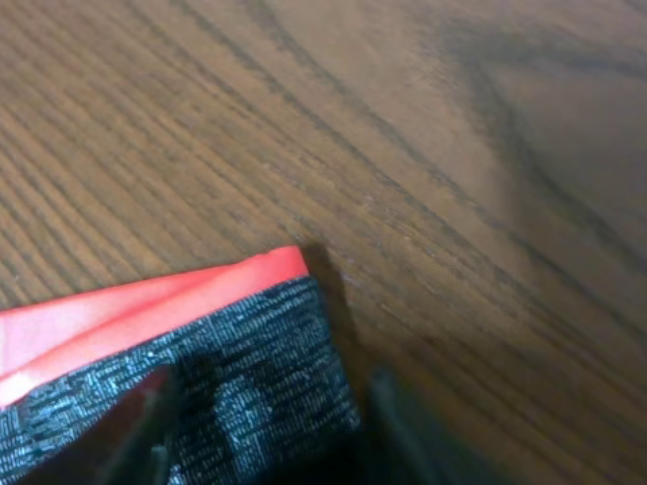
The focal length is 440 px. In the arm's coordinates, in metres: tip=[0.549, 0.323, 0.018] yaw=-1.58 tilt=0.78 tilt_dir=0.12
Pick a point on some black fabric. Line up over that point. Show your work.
Black fabric: at (270, 415)
Going straight down, the gripper lands at: (273, 400)
Gap right in the image ≈ -0.001 m
Gap up in the image ≈ -0.004 m
Image right, in the arm's axes = (cos(yaw), sin(yaw)) = (cos(-1.58), sin(-1.58)) = (-0.009, -1.000)
Image up, in the arm's axes = (-sin(yaw), cos(yaw)) = (1.000, -0.009)
Move = gap right * image right + gap up * image up = -0.001 * (-0.009, -1.000) + (-0.004) * (1.000, -0.009) = (-0.004, 0.001) m
Target = tip + move = (0.549, 0.323) + (-0.004, 0.001) = (0.545, 0.324) m
Length of the move = sqrt((-0.004)^2 + 0.001^2) = 0.004 m
Lined up before moving (within 0.02 m)? 0.004 < 0.02, so yes
